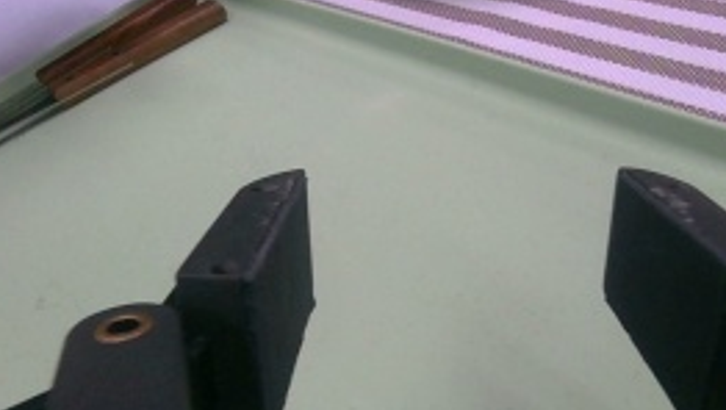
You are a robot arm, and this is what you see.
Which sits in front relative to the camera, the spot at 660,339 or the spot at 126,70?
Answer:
Between the spot at 660,339 and the spot at 126,70, the one that comes first in depth is the spot at 660,339.
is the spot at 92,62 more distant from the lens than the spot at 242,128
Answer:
Yes.
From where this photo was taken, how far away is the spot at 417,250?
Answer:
The distance from the camera to the spot at 417,250 is 18.9 centimetres.
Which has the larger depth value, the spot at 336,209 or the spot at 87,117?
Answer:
Of the two, the spot at 336,209 and the spot at 87,117, the farther is the spot at 87,117.
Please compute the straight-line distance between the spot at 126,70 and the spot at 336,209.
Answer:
Straight-line distance, the spot at 126,70 to the spot at 336,209: 17.9 centimetres.
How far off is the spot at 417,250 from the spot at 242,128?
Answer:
The spot at 242,128 and the spot at 417,250 are 11.2 centimetres apart.
